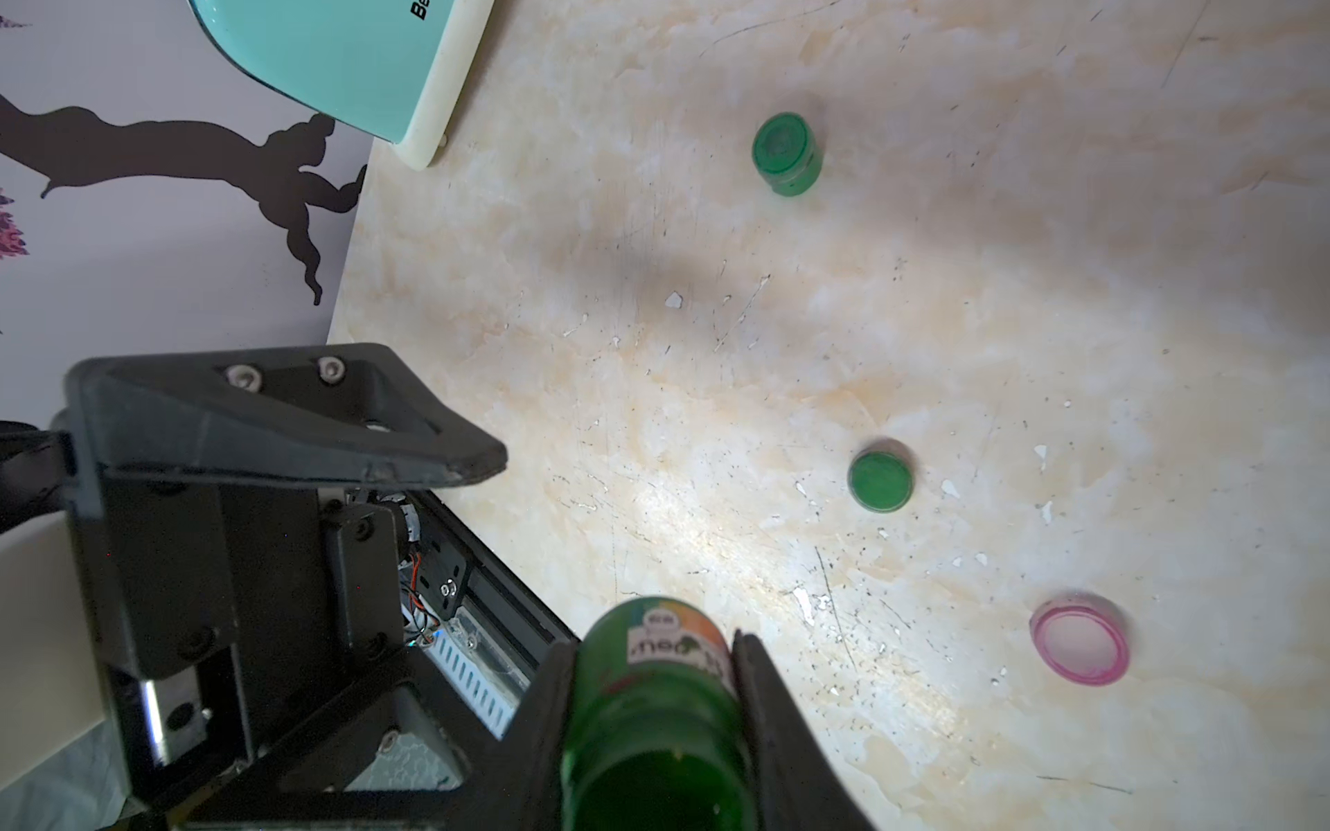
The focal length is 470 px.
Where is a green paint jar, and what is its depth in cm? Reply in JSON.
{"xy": [681, 757], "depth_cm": 6.3}
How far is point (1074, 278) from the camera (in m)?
0.224
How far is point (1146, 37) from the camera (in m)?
0.212
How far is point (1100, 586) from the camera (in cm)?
21.9
